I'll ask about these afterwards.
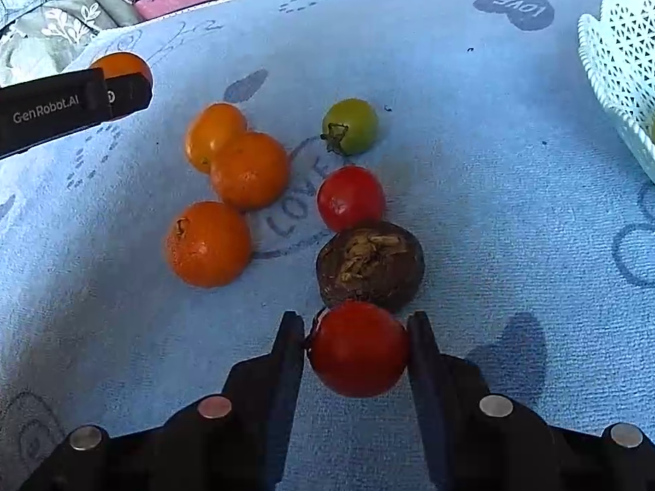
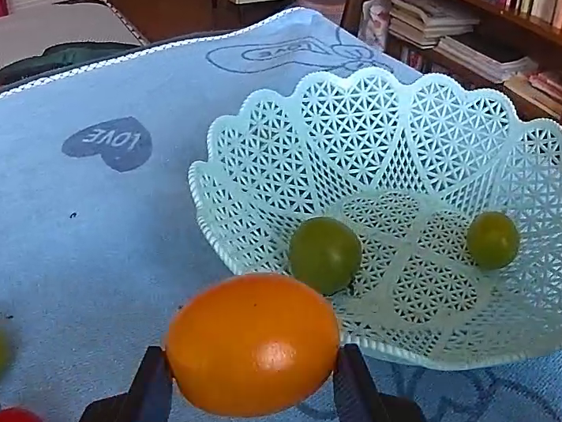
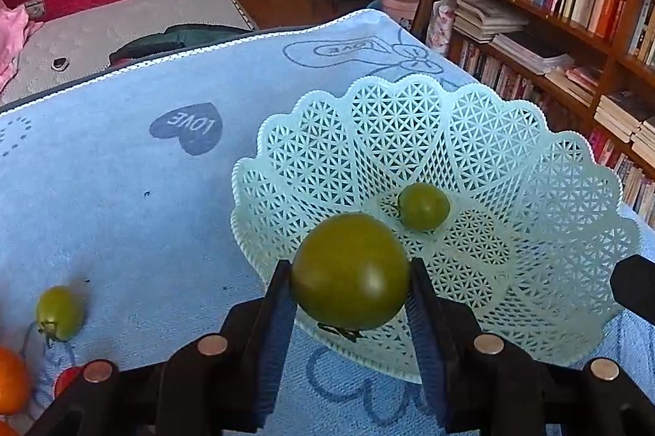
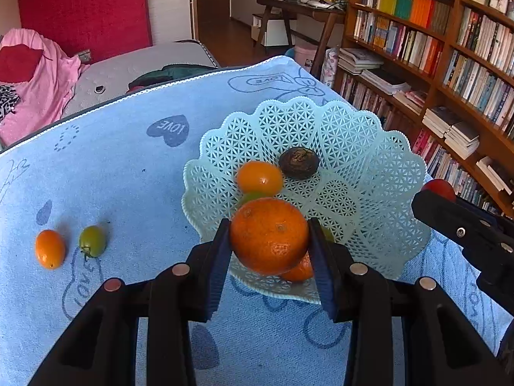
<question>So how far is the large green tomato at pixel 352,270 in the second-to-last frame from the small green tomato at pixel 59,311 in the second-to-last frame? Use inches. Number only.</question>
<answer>6.6</answer>
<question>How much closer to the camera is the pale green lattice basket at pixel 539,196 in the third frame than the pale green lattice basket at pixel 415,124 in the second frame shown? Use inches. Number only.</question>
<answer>2.3</answer>
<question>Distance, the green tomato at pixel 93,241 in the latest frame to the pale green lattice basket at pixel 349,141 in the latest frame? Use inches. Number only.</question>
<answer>11.3</answer>
